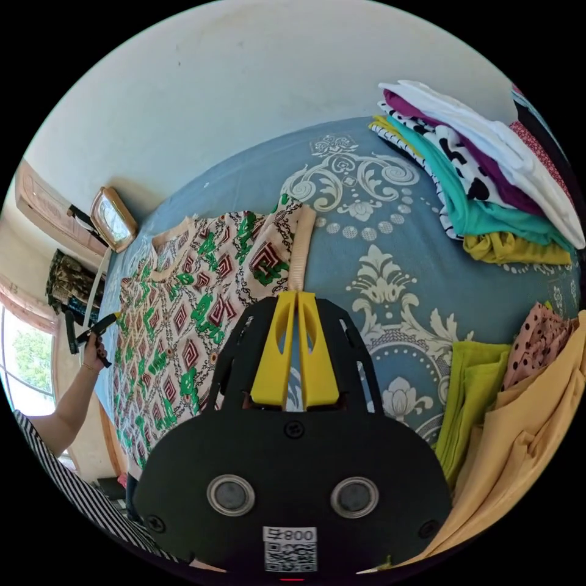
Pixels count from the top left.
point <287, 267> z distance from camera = 194 millimeters
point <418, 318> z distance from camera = 127 millimeters
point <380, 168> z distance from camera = 198 millimeters
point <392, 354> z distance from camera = 126 millimeters
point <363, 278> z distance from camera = 159 millimeters
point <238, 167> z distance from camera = 350 millimeters
